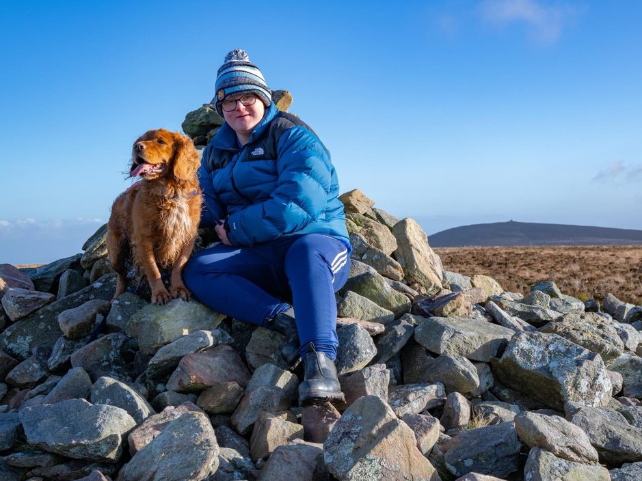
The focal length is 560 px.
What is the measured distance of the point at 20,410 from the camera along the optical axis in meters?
4.53

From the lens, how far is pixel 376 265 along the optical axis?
7029 mm

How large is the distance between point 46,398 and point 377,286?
3211 millimetres

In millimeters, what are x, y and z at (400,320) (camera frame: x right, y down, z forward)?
(799, 801, 5553)

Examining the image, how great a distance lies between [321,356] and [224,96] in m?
2.87

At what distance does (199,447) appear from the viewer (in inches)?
132

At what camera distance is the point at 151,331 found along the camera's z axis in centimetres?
519

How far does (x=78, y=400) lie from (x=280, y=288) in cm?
217

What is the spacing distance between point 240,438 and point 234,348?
1.38 m

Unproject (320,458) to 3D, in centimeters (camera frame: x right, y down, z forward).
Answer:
(0, 136, 347)

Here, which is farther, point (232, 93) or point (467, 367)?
point (232, 93)

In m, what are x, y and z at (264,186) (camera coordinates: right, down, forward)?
(-0.57, -0.55, 5.66)

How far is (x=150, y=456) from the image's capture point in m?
3.46

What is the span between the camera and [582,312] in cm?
687

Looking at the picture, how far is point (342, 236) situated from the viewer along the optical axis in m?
5.68

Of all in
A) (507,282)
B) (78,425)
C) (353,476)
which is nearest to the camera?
(353,476)

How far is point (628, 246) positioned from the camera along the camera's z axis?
5272 centimetres

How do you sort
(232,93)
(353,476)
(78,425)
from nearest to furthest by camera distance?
1. (353,476)
2. (78,425)
3. (232,93)

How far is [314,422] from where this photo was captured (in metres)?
4.02

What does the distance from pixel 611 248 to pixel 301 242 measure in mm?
50781

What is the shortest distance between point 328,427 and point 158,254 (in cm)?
253

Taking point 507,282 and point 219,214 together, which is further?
point 507,282
